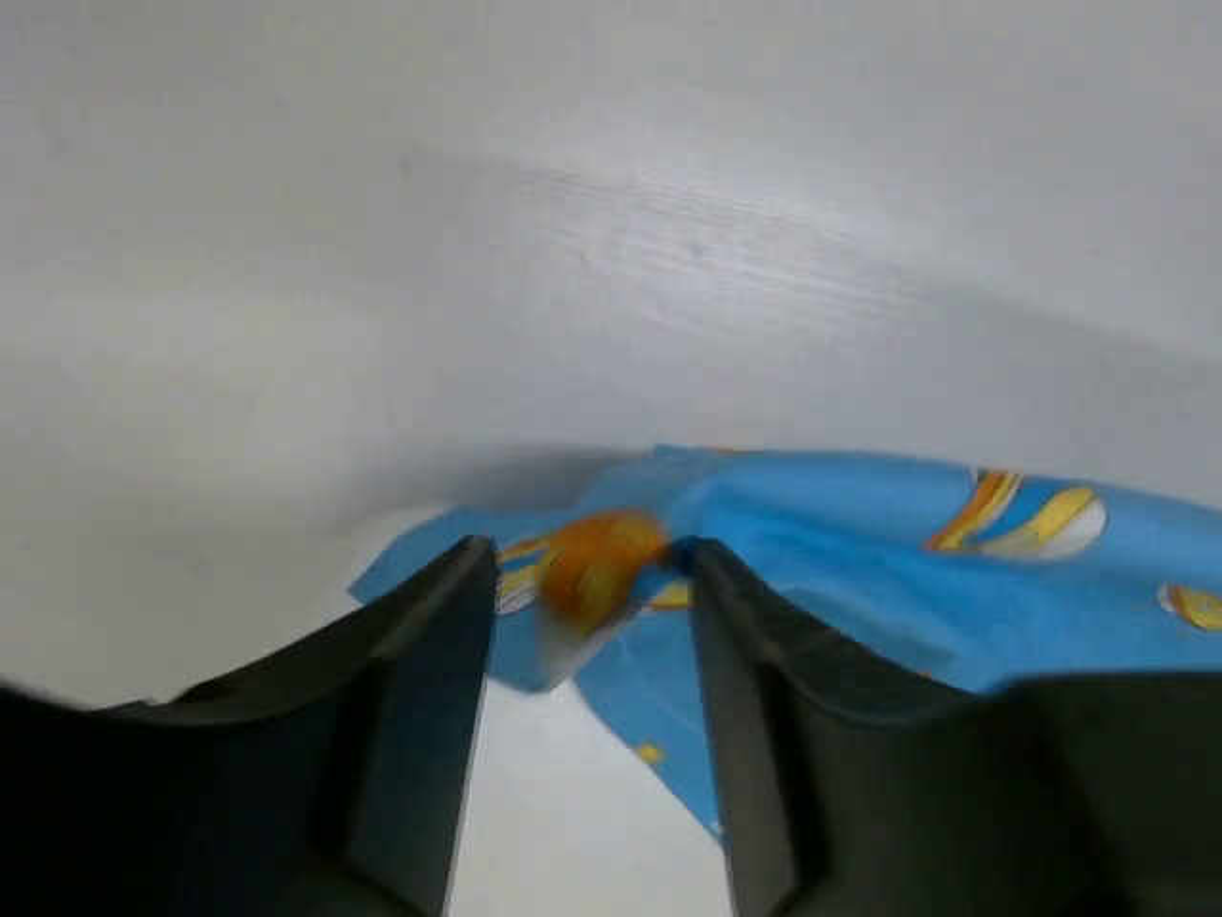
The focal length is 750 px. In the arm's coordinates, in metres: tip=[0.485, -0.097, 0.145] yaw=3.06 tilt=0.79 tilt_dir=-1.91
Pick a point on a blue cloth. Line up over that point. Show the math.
Blue cloth: at (923, 572)
Spot straight below the gripper: (515, 469)
Offset right in the picture: about 0.140 m
Offset up in the picture: about -0.037 m
Picture right, in the arm's axes = (cos(yaw), sin(yaw)) = (cos(3.06), sin(3.06)) = (-0.997, 0.082)
Picture up, in the arm's axes = (-sin(yaw), cos(yaw)) = (-0.082, -0.997)
Move = offset right * picture right + offset up * picture up = 0.140 * (-0.997, 0.082) + (-0.037) * (-0.082, -0.997) = (-0.137, 0.048) m
Goal = tip + move = (0.485, -0.097) + (-0.137, 0.048) = (0.348, -0.049) m
Distance to move = sqrt((-0.137)^2 + 0.048^2) = 0.145 m
Lined up before moving (within 0.02 m)? 0.145 >= 0.02, so no
